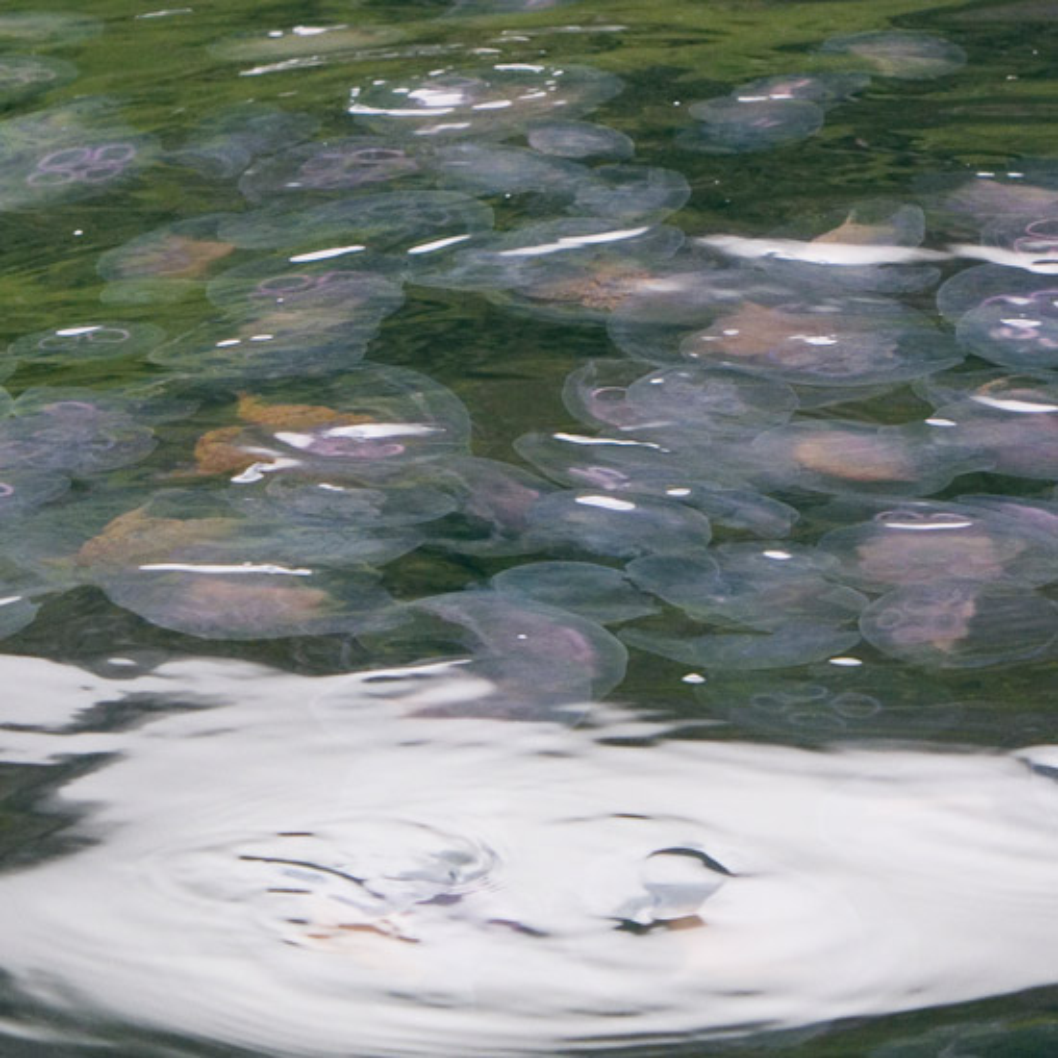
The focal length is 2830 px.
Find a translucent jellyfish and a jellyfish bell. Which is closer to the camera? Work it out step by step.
Translucent jellyfish: pixel (245, 603), depth ≈ 195.7 cm
Jellyfish bell: pixel (479, 100), depth ≈ 264.8 cm
Compare the depths: 195.7 < 264.8
Closer: translucent jellyfish
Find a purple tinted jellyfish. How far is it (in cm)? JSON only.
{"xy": [749, 124], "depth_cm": 259.2}
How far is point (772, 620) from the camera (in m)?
1.930
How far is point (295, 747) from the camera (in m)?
1.848
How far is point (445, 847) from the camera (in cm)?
176.6
